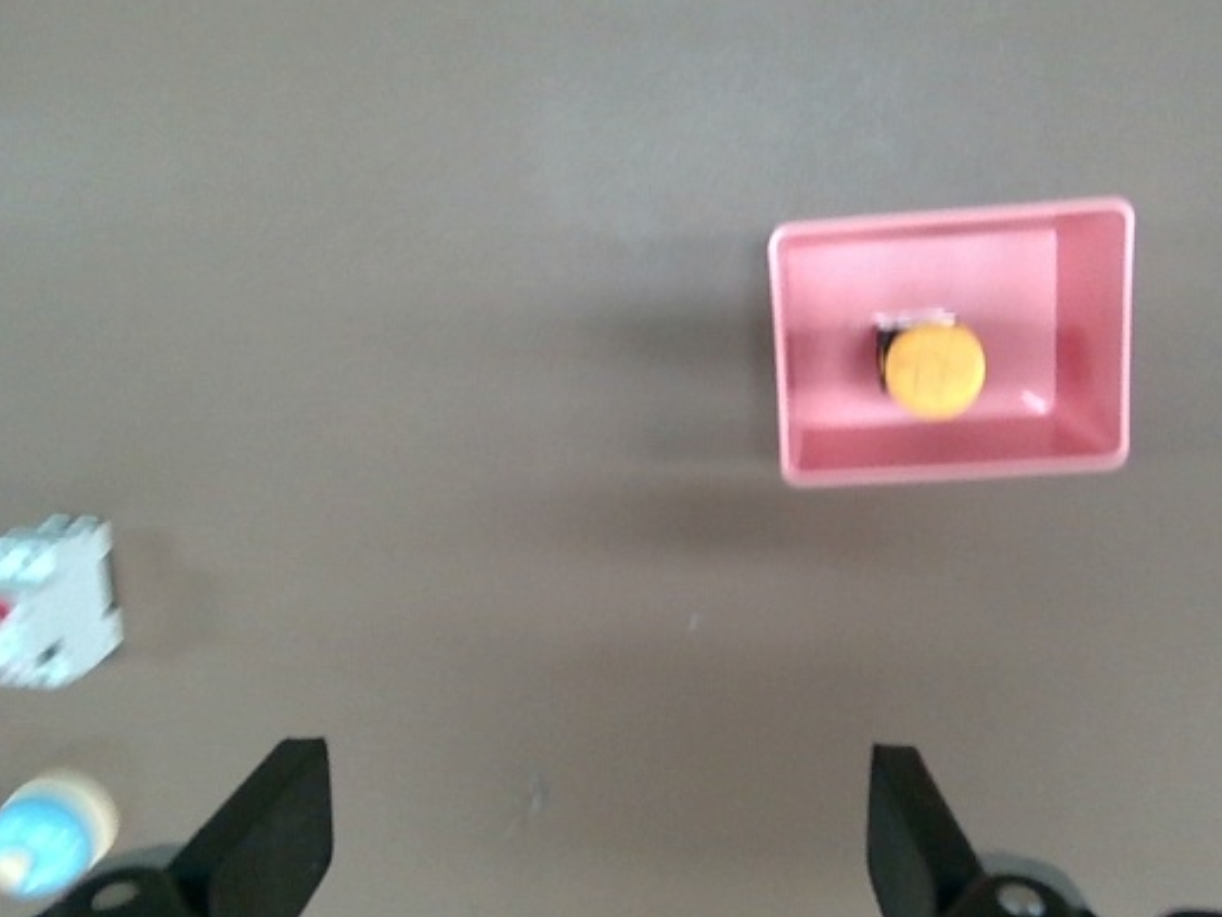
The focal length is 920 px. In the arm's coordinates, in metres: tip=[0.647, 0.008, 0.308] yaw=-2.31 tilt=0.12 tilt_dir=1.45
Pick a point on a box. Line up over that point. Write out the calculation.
Box: at (1090, 316)
Going straight down, the gripper lands at: (703, 438)
Gap right in the picture ≈ 0.175 m
Gap up in the picture ≈ 0.062 m
Picture right, in the arm's axes = (cos(yaw), sin(yaw)) = (cos(-2.31), sin(-2.31)) = (-0.674, -0.739)
Picture up, in the arm's axes = (-sin(yaw), cos(yaw)) = (0.739, -0.674)
Move = gap right × picture right + gap up × picture up = 0.175 × (-0.674, -0.739) + 0.062 × (0.739, -0.674) = (-0.072, -0.171) m
Target = tip + move = (0.647, 0.008) + (-0.072, -0.171) = (0.575, -0.163) m
Length of the move = √((-0.072)² + (-0.171)²) = 0.186 m
Lined up already (within 0.02 m)? 0.186 ≥ 0.02, so no
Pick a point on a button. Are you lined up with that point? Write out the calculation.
Button: at (936, 370)
Going straight down, the gripper lands at: (703, 438)
Gap right in the picture ≈ 0.099 m
Gap up in the picture ≈ 0.044 m
Picture right, in the arm's axes = (cos(yaw), sin(yaw)) = (cos(-2.31), sin(-2.31)) = (-0.674, -0.739)
Picture up, in the arm's axes = (-sin(yaw), cos(yaw)) = (0.739, -0.674)
Move = gap right × picture right + gap up × picture up = 0.099 × (-0.674, -0.739) + 0.044 × (0.739, -0.674) = (-0.034, -0.103) m
Target = tip + move = (0.647, 0.008) + (-0.034, -0.103) = (0.613, -0.095) m
Length of the move = √((-0.034)² + (-0.103)²) = 0.108 m
Lined up (within 0.02 m)? 0.108 ≥ 0.02, so no
